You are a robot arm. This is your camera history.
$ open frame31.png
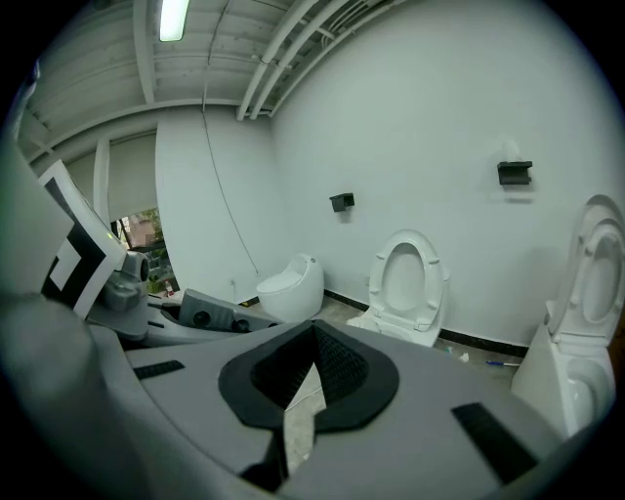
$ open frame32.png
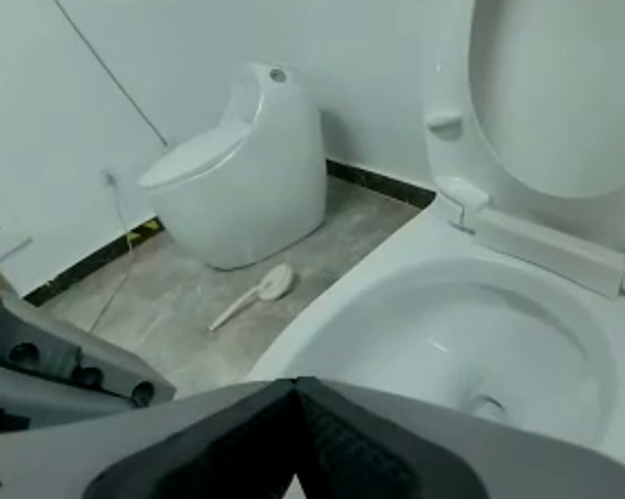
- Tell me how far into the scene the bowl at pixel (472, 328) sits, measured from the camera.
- Its depth is about 0.47 m.
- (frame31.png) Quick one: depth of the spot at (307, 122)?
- The depth is 1.27 m.
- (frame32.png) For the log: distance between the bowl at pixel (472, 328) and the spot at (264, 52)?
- Around 1.49 m, point to point.
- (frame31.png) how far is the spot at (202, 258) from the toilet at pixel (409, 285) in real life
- 2.00 m
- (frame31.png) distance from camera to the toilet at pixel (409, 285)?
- Roughly 0.64 m from the viewpoint.
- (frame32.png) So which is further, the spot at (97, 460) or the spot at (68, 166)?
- That would be the spot at (68, 166).
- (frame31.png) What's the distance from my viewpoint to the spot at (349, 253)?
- Roughly 1.35 m from the viewpoint.
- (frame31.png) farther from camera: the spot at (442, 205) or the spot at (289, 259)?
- It would be the spot at (289, 259).
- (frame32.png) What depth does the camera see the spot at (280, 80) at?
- About 0.97 m.
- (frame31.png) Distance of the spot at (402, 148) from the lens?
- I'd say 0.74 m.
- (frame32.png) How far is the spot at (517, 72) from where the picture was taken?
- The spot at (517, 72) sits about 0.32 m away.
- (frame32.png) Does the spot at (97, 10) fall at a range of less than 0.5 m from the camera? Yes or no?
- no
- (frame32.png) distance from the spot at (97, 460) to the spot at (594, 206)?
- Somewhere around 0.38 m.
